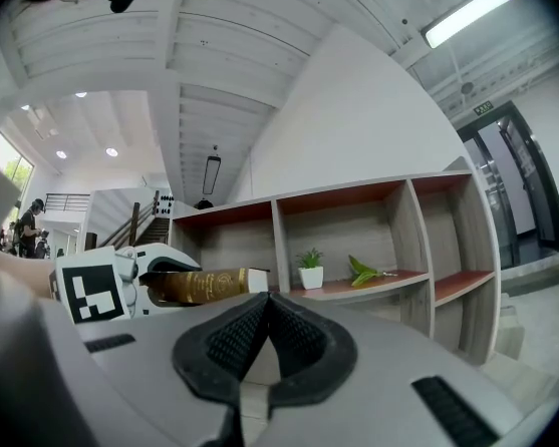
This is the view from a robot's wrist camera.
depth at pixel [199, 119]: 1577 mm
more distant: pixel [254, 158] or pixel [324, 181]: Pixel [254, 158]
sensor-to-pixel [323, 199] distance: 356 mm
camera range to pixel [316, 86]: 929 mm
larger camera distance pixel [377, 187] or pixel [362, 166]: Pixel [362, 166]
